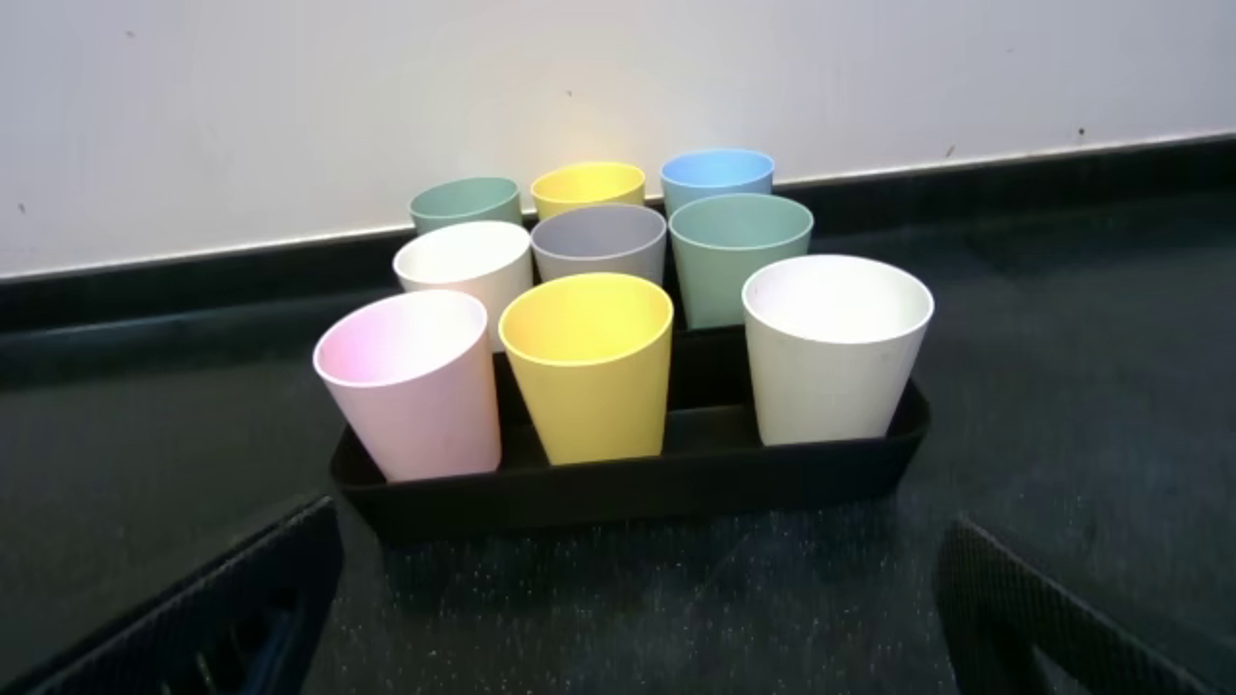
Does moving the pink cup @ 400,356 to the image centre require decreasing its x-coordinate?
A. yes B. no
B.
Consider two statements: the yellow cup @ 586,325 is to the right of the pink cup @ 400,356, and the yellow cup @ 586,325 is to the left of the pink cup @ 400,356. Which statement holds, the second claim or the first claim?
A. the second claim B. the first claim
B.
